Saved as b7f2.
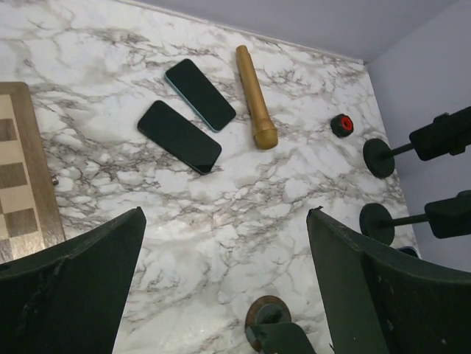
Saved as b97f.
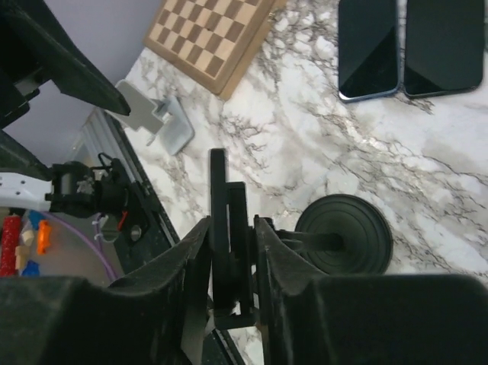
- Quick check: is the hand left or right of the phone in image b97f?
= left
